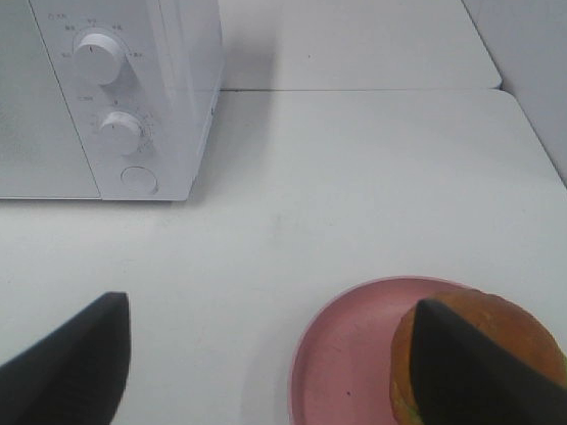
Prompt: Find how much deeper the spot at (462, 5) is than the round pink plate at pixel (342, 370) in this image.
Response: 45.0 centimeters

Prompt: Checking: how far is the burger at pixel (506, 325) from my camera right now?
Response: 31.0 centimeters

Prompt: depth of the spot at (556, 347)
Response: 31.6 centimeters

Prompt: What's the depth to the spot at (148, 61)?
Response: 41.8 centimeters

Prompt: closer one? the spot at (134, 115) / the spot at (315, 65)
Response: the spot at (134, 115)

Prompt: distance camera the spot at (482, 362)
Response: 9.3 centimeters

